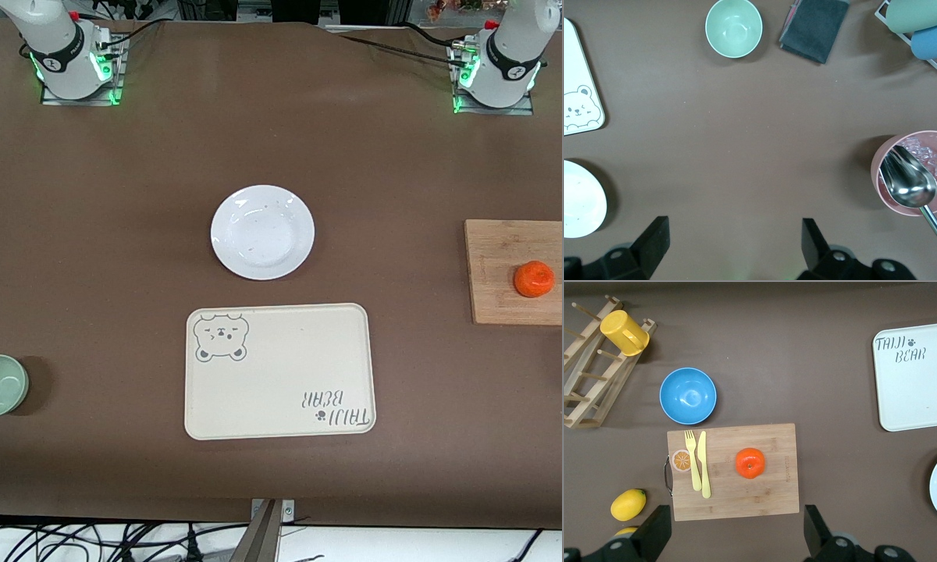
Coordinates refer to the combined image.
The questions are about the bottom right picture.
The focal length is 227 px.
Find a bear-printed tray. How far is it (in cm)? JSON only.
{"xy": [908, 381], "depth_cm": 59.6}
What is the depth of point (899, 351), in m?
0.593
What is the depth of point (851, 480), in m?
0.606
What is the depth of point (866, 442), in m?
0.603
